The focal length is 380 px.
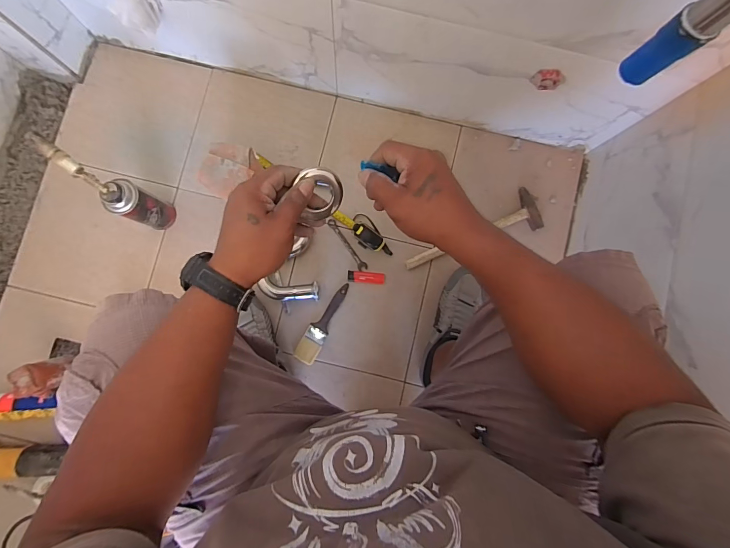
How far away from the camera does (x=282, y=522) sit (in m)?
0.30

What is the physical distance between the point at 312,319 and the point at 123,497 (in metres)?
0.55

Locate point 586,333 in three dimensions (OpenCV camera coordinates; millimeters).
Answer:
(184, 49, 318)

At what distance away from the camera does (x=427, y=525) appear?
255mm

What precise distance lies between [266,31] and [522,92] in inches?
19.89

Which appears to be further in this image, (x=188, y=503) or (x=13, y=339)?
(x=13, y=339)

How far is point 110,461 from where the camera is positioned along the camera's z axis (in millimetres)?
292

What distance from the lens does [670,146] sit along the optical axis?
0.63 meters

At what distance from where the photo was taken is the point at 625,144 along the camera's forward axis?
0.74 metres

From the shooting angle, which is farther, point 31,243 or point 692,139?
point 31,243

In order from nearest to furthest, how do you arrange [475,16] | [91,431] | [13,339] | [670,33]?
[91,431]
[670,33]
[475,16]
[13,339]

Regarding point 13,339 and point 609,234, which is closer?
point 609,234

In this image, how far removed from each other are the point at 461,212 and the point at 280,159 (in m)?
0.62

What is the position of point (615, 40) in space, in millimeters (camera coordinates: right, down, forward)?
(367, -342, 546)

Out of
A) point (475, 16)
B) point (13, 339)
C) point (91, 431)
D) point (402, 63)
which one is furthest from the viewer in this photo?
point (13, 339)

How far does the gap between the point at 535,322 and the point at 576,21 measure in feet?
1.54

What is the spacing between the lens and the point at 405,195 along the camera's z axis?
354mm

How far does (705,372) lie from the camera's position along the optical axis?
0.49 metres

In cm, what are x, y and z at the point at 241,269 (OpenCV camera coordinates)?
(-11.2, -0.5, 33.8)

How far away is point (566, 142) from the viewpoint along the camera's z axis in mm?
853

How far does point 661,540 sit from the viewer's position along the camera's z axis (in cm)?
23.4

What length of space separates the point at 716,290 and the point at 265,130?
0.85m

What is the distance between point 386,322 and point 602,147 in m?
0.60
